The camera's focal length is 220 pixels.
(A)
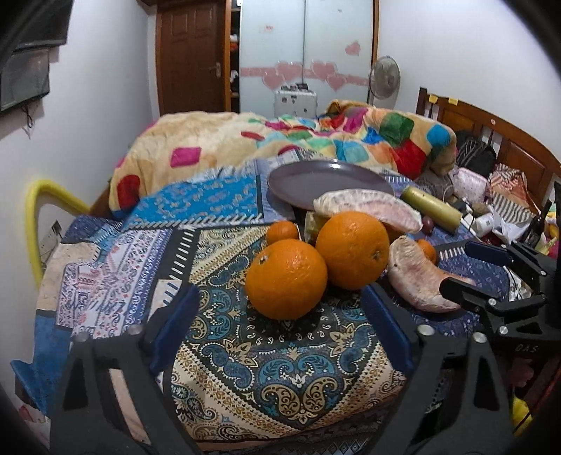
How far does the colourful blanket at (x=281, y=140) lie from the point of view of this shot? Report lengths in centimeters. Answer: 54.8
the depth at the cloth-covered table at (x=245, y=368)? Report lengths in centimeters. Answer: 12.1
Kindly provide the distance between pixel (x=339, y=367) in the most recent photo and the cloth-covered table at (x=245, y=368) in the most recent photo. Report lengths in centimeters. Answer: 6.3
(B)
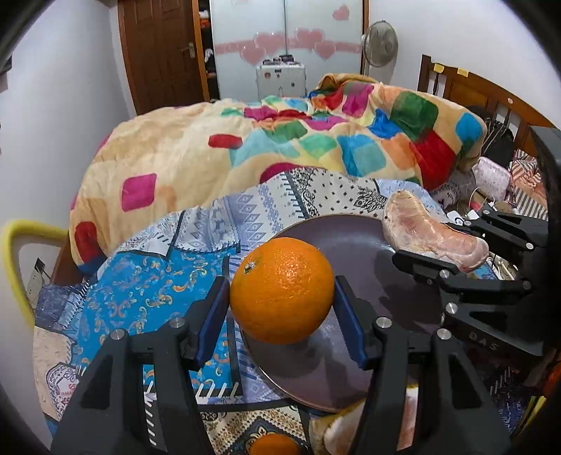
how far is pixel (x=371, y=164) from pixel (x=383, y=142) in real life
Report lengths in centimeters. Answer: 10.0
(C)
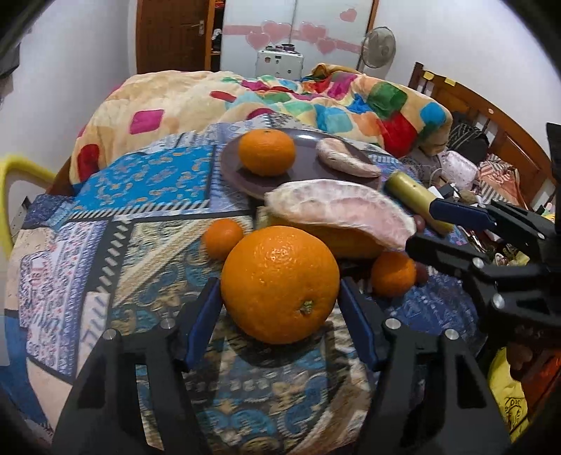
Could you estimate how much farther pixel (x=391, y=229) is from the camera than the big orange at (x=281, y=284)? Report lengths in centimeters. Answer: 4.4
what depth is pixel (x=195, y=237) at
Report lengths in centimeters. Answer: 17.8
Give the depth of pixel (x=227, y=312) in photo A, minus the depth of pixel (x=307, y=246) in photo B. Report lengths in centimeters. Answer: 4.8
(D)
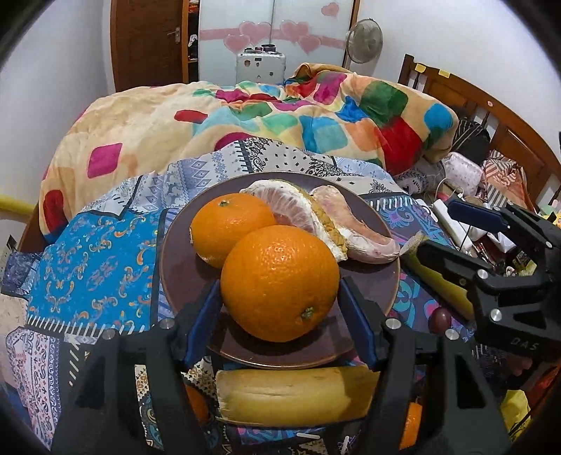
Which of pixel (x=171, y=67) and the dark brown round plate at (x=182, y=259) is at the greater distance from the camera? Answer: pixel (x=171, y=67)
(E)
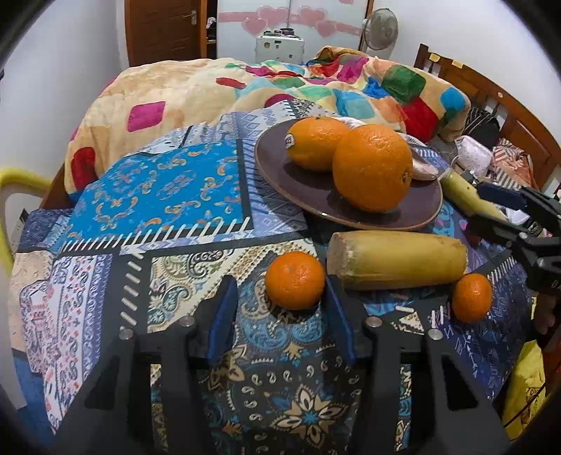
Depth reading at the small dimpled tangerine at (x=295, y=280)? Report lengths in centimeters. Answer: 10.8
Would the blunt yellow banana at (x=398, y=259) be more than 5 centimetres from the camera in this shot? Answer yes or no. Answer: Yes.
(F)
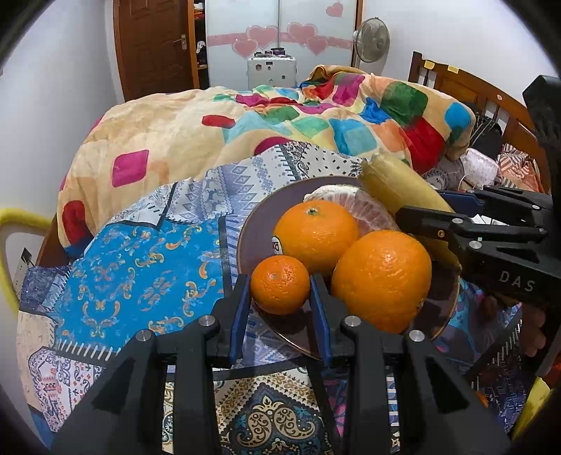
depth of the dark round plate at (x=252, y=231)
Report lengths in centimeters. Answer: 18.0
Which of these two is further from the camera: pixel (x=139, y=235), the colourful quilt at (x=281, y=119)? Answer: colourful quilt at (x=281, y=119)
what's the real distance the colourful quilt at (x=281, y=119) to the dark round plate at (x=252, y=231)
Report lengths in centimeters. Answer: 42.7
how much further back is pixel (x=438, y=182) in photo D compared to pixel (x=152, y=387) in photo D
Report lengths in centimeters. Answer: 54.1
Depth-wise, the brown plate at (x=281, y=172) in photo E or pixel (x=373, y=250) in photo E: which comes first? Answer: pixel (x=373, y=250) in photo E
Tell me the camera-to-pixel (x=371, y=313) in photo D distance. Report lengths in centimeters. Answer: 8.0
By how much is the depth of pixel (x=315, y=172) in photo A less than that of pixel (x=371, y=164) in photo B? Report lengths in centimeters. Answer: 7.2
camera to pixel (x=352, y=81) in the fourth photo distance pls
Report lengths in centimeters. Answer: 58.5
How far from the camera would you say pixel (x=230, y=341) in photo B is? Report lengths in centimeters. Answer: 16.1
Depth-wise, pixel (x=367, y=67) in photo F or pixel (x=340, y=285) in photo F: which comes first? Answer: pixel (x=340, y=285) in photo F
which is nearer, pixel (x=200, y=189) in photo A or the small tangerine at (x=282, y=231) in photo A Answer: small tangerine at (x=282, y=231) in photo A
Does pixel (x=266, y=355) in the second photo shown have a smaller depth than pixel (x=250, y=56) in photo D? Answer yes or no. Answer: Yes.
